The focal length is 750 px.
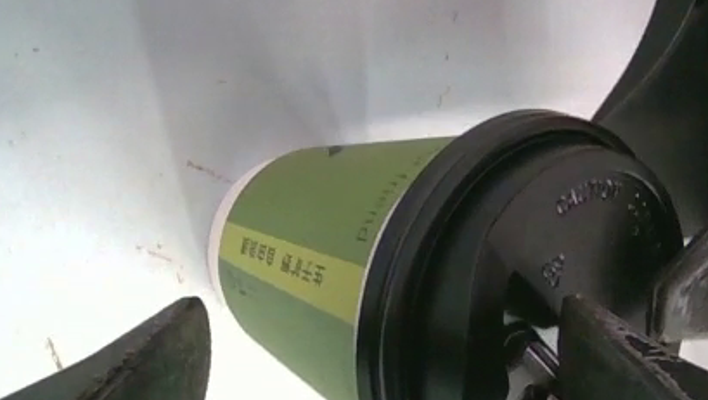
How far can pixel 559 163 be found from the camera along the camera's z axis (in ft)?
0.46

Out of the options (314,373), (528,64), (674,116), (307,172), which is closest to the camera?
(314,373)

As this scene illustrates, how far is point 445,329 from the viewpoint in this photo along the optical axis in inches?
5.14

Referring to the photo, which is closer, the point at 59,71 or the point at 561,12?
the point at 59,71

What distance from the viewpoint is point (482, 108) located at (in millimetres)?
290

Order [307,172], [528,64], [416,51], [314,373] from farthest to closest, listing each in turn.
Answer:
[528,64], [416,51], [307,172], [314,373]

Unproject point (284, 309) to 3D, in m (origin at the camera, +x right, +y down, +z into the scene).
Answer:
(-0.015, 0.024, 0.167)

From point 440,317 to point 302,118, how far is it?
12.6 centimetres

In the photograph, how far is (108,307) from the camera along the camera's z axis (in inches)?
8.40

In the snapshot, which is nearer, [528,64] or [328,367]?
[328,367]

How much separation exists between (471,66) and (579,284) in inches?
6.06

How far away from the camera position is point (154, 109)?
0.22m

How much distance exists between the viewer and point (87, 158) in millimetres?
206

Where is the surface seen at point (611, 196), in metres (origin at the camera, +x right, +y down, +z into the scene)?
(0.052, -0.001, 0.148)

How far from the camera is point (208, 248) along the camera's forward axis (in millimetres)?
228

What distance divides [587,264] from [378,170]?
46mm

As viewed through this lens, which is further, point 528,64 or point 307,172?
point 528,64

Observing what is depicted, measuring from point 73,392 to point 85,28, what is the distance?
132mm

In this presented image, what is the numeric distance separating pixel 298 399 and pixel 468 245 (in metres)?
0.14

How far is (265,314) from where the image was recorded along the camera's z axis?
0.18m

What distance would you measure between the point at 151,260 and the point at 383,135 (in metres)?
0.09

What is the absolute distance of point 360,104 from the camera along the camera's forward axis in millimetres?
257

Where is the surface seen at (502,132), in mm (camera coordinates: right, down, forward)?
(28, -13, 139)
